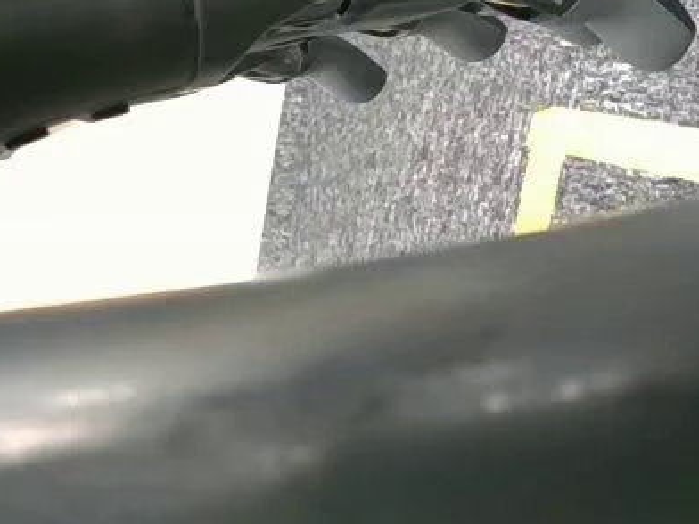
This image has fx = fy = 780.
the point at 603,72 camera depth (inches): 25.4
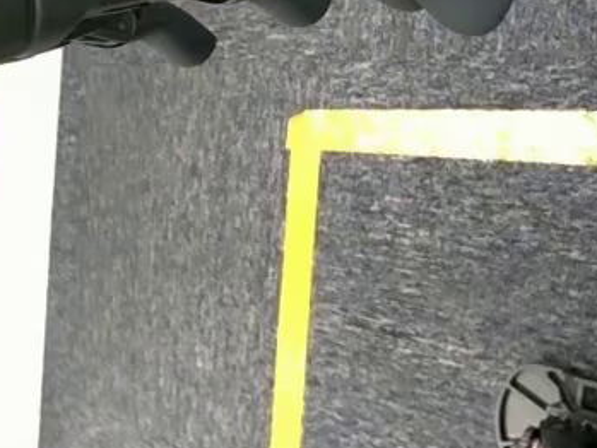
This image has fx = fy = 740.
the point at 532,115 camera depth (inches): 22.8
